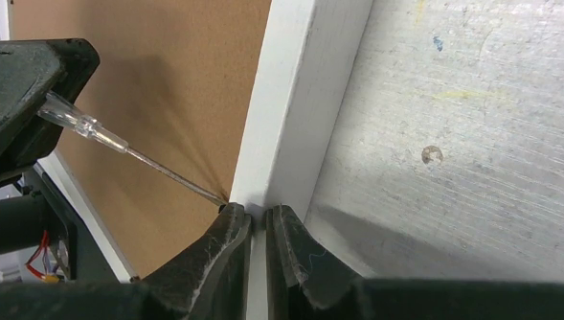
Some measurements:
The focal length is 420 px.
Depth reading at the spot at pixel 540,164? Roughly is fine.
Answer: About 10 cm.
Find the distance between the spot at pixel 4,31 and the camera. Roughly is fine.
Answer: About 42 cm.
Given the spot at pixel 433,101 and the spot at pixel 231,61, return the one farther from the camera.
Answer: The spot at pixel 231,61.
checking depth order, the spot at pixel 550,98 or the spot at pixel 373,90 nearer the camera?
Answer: The spot at pixel 550,98.
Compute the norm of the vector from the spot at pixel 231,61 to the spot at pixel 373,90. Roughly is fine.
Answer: About 6 cm.
